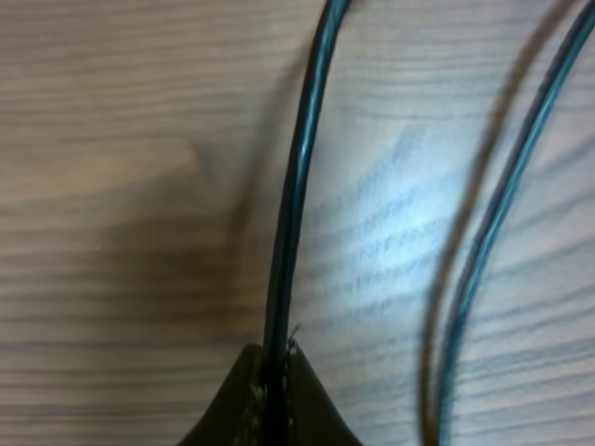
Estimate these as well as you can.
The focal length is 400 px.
> Estimate depth: point x=252, y=374. Use a full sentence.
The distance between the lens and point x=252, y=374 is 7.5 cm.
> Give me the depth of point x=143, y=117. Use a full sentence.
The distance between the lens and point x=143, y=117 is 12.4 cm.
> depth from camera for point x=286, y=154
Use a full sentence.
The distance between the lens and point x=286, y=154 is 12.3 cm.
> depth of point x=324, y=364
Use a full sentence.
The photo places point x=324, y=364 at a depth of 11.9 cm.
> How far does the camera sit from point x=177, y=74? Use a full sentence.
Looking through the camera, point x=177, y=74 is about 12.5 cm away.
> please estimate depth for point x=404, y=196
Use a full sentence.
Point x=404, y=196 appears at a camera distance of 12.1 cm.
> I need the actual distance from point x=286, y=154 to point x=143, y=117, not the on-screen one. Use a full sentence.
Point x=143, y=117 lies at a distance from point x=286, y=154 of about 4.7 cm.
> How much distance separates the camera from point x=396, y=102? Use a full sentence.
Point x=396, y=102 is at a depth of 12.3 cm.
